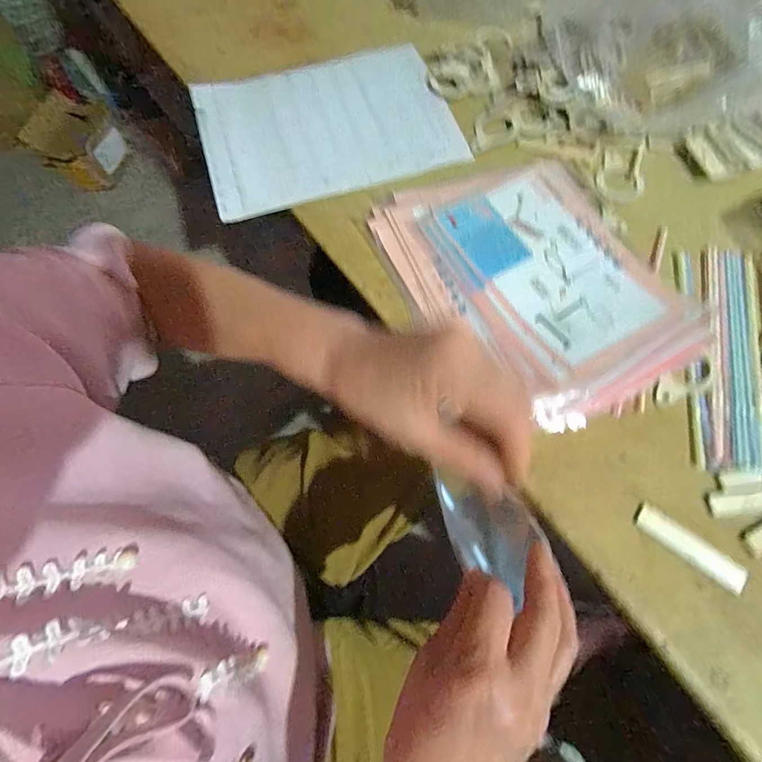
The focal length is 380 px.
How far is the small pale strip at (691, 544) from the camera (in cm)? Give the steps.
Edges: (636, 511), (746, 585)
Real span ~ 10.0 cm
Span in pixels = sqrt((746 - 636)**2 + (585 - 511)**2) = 133 px
Depth = focal length * real span / span in pixels = 380 * 10.0 / 133 = 28.6 cm
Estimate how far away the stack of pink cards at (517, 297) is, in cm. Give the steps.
Edges: (420, 187), (630, 401)
Real span ~ 28.1 cm
Span in pixels = sqrt((630 - 420)**2 + (401 - 187)**2) = 300 px
Depth = focal length * real span / span in pixels = 380 * 28.1 / 300 = 35.6 cm
